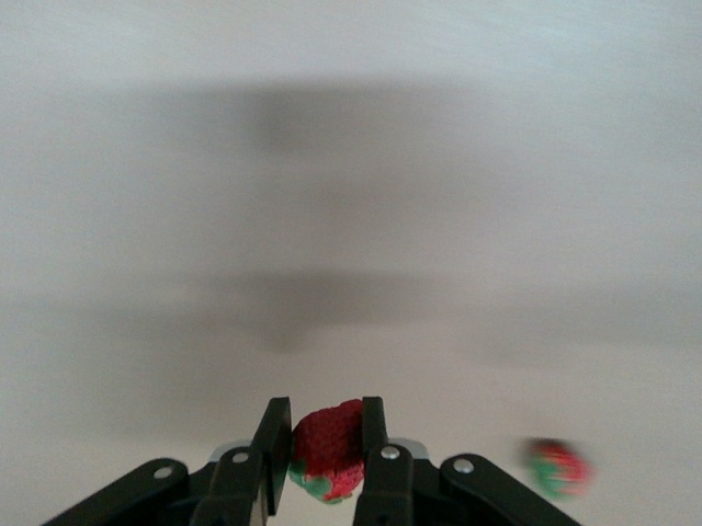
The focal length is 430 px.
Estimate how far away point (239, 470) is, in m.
0.110
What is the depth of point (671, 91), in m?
0.179
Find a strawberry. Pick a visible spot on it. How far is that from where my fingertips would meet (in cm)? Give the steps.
Where the fingertips would meet: pixel (325, 419), depth ≈ 16.4 cm
Strawberry: pixel (327, 437), depth ≈ 14.6 cm
Forward = object depth - fingertip depth = 14.6 - 16.4 = -1.8 cm
Right of the fingertips ≈ 0.2 cm
Down from the fingertips ≈ 0.0 cm
Straight-line distance = sqrt(forward^2 + right^2 + down^2) = sqrt((-1.8)^2 + 0.2^2 + 0.0^2) = 1.8 cm
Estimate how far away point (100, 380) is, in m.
0.301
